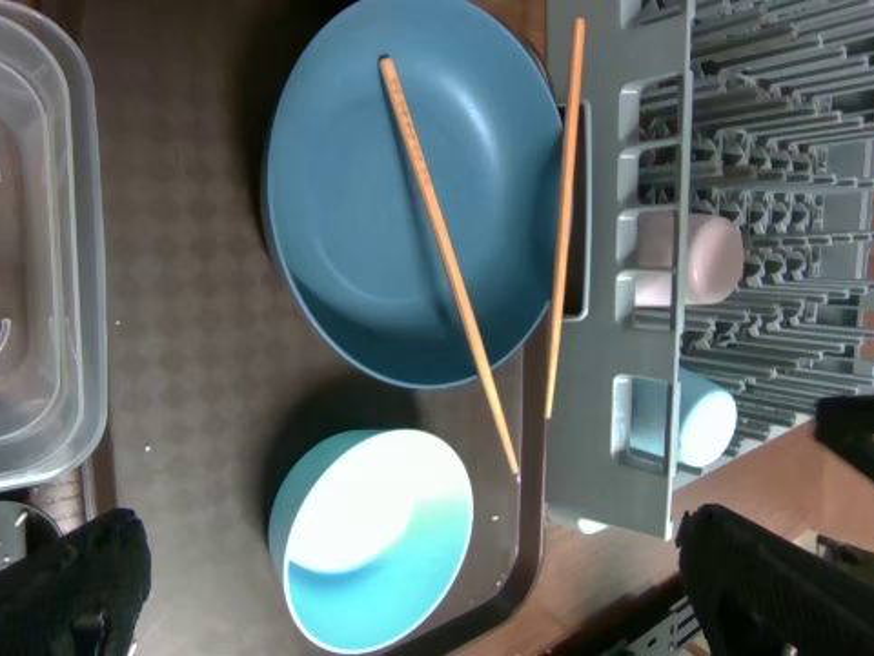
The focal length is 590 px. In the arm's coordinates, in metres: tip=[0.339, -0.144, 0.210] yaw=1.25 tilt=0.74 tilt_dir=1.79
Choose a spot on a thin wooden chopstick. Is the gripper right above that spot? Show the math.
Thin wooden chopstick: at (388, 66)
Where the gripper would land: (111, 362)
Gap right in the image ~ 0.137 m
Gap up in the image ~ 0.151 m
Image right, in the arm's axes = (cos(yaw), sin(yaw)) = (cos(1.25), sin(1.25)) = (0.315, 0.949)
Image up, in the arm's axes = (-sin(yaw), cos(yaw)) = (-0.949, 0.315)
Move = gap right * image right + gap up * image up = 0.137 * (0.315, 0.949) + 0.151 * (-0.949, 0.315) = (-0.100, 0.178) m
New position = tip + move = (0.339, -0.144) + (-0.100, 0.178) = (0.239, 0.034) m
Distance to move = sqrt((-0.100)**2 + 0.178**2) = 0.204 m
Lined up (within 0.02 m)? 0.204 >= 0.02, so no
